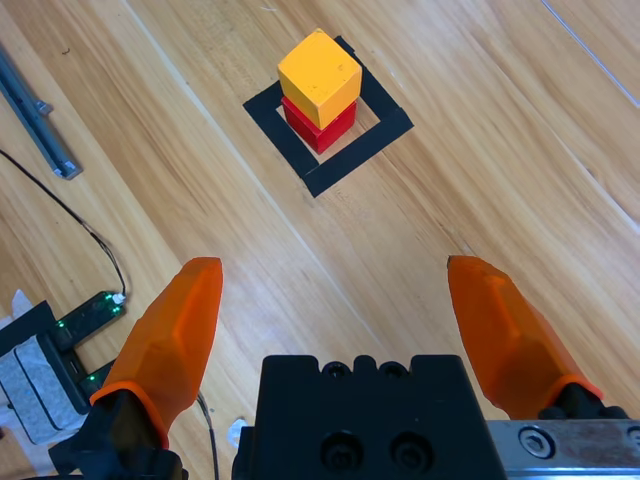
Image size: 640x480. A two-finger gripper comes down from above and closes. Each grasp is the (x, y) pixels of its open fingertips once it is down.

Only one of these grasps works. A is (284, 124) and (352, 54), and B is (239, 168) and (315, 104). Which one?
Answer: A

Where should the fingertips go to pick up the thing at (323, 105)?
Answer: [[284, 50], [352, 135]]

